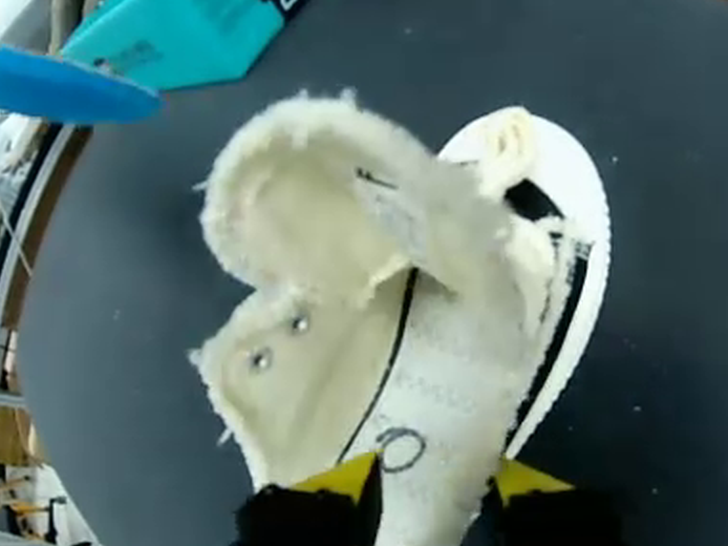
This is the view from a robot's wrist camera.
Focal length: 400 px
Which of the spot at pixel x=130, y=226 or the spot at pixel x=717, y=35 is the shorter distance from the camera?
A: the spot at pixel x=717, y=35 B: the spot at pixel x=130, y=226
A: the spot at pixel x=717, y=35
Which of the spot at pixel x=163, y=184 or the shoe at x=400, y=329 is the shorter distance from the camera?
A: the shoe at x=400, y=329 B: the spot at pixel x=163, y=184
A: the shoe at x=400, y=329
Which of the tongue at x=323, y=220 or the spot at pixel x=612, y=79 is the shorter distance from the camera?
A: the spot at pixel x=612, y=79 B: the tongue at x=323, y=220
B: the tongue at x=323, y=220
